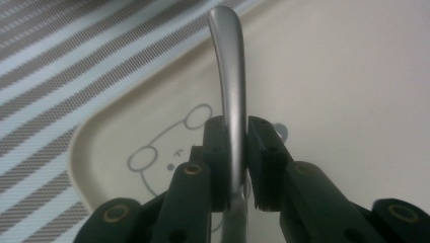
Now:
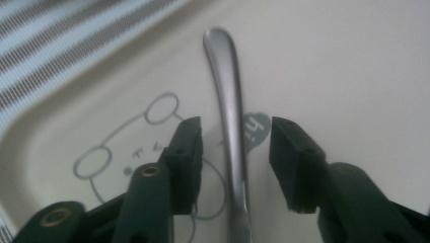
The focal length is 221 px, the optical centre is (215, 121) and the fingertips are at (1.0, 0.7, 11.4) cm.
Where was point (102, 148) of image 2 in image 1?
[150, 147]
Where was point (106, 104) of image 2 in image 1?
[153, 111]
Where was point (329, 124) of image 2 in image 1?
[334, 134]
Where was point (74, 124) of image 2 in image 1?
[127, 126]
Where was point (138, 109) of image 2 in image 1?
[179, 117]
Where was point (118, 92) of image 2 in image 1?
[162, 101]
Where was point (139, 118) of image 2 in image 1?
[179, 124]
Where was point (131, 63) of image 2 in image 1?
[174, 78]
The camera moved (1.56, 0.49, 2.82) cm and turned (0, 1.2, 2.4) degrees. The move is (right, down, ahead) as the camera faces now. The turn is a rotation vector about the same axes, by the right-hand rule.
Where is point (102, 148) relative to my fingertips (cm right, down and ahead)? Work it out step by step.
In image 1: (150, 147)
Lens distortion: small
With the camera's turn undone = (150, 147) rotated by (0, -1.2, -2.4) degrees = (146, 150)
Disparity in x = 146 - 102 = 44 px
Pixels from centre = 146 - 215 = -69 px
Depth = (focal length * move right - pixels from centre * move ahead) / disparity = (221 * 1.56 - (-69) * 2.82) / 44 = (344.76 - (-194.58)) / 44 = 539.34 / 44 = 12.3 cm
Right of the camera = (x - centre x) * depth / focal length = (102 - 215) * 12.3 / 221 = -6.3 cm
Down from the camera = (y - centre y) * depth / focal length = (148 - 121) * 12.3 / 221 = 1.5 cm
From the fingertips = (right, down, depth) - fingertips = (-6.3, 1.5, 12.3) - (1.0, 0.7, 11.4) = (-7.3, 0.8, 0.9) cm
Between the fingers? no
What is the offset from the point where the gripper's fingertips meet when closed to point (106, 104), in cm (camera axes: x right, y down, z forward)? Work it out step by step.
In image 1: (153, 111)
Lens distortion: small
With the camera's turn undone = (153, 111) rotated by (0, -1.2, -2.4) degrees = (148, 114)
Disparity in x = 148 - 106 = 42 px
Pixels from centre = 148 - 215 = -67 px
Depth = (focal length * move right - pixels from centre * move ahead) / disparity = (221 * 1.56 - (-67) * 2.82) / 42 = (344.76 - (-188.94)) / 42 = 533.7 / 42 = 12.7 cm
Right of the camera = (x - centre x) * depth / focal length = (106 - 215) * 12.7 / 221 = -6.3 cm
Down from the camera = (y - centre y) * depth / focal length = (104 - 121) * 12.7 / 221 = -1.0 cm
From the fingertips = (right, down, depth) - fingertips = (-6.3, -1.0, 12.7) - (1.0, 0.7, 11.4) = (-7.3, -1.7, 1.3) cm
Between the fingers? no
